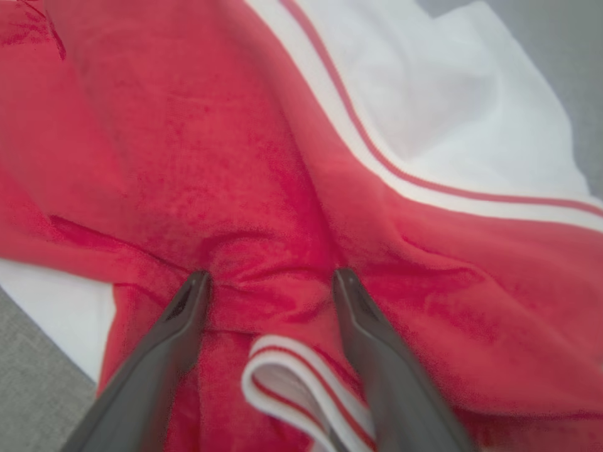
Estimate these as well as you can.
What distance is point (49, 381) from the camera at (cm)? Its depth is about 7.9 centimeters.
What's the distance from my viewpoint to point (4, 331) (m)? 0.088 meters from the camera.
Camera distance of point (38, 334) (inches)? Estimated at 3.4 inches.
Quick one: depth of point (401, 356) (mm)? About 72 millimeters from the camera.
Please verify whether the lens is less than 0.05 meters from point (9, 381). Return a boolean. False
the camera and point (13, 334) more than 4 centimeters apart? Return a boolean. True
